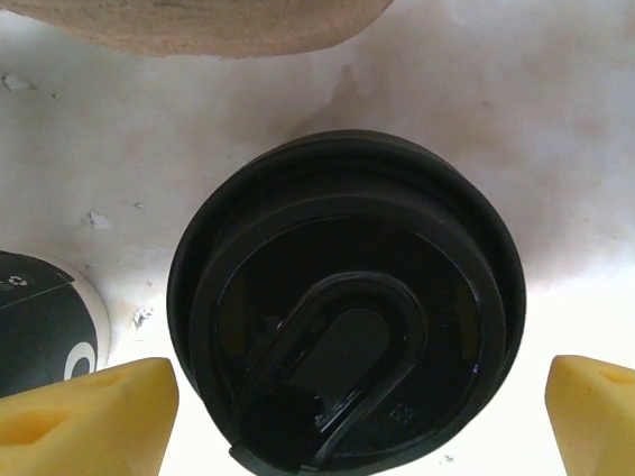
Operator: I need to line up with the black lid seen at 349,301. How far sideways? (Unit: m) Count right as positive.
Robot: -0.003
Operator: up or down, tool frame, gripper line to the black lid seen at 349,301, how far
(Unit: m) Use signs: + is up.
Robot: 0.014
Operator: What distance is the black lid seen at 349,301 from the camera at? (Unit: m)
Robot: 0.095
